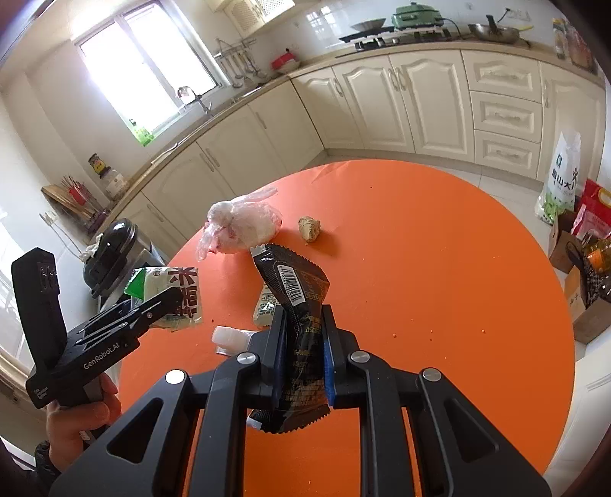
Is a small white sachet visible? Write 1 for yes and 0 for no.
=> 1
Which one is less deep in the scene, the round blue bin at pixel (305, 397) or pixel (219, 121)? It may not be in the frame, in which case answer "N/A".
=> N/A
